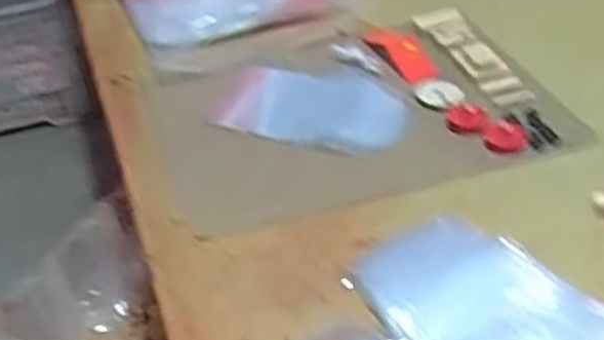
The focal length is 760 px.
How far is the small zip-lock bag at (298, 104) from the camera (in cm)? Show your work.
Edges: (228, 91), (409, 119)
Real size: about 13.8 cm
Size in pixels = sqrt((409 - 228)^2 + (119 - 91)^2) = 183 px
Distance from the camera = focal length * real size / size in pixels = 760 * 13.8 / 183 = 57.3 cm
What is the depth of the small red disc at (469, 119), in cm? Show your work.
Edges: (445, 119), (489, 119)
Real size: about 3.1 cm
Size in pixels = 489 - 445 = 44 px
Distance from the camera = focal length * real size / size in pixels = 760 * 3.1 / 44 = 53.5 cm
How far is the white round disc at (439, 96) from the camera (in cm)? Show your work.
Edges: (413, 94), (464, 94)
Real size: about 3.9 cm
Size in pixels = 464 - 413 = 51 px
Distance from the camera = focal length * real size / size in pixels = 760 * 3.9 / 51 = 58.1 cm
